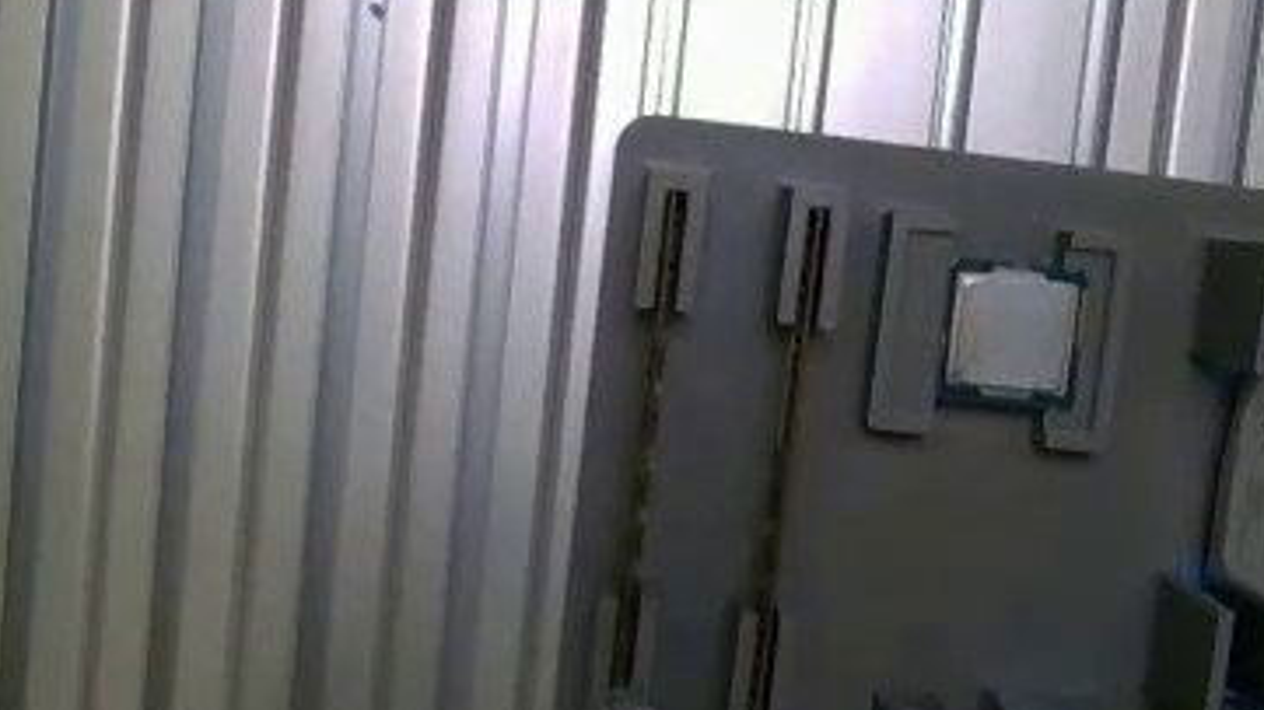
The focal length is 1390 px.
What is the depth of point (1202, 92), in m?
0.375
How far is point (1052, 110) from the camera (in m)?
0.373
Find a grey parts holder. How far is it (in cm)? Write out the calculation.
Position in the image: (803, 494)
Edge pixels: (585, 467), (1201, 542)
Size in the image = √((1201 - 585)² + (542 - 467)²) = 621 px
Physical size ≈ 16.8 cm
Distance = focal length · physical size / size in the image = 1390 · 16.8 / 621 = 37.6 cm
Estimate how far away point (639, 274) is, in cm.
36.3
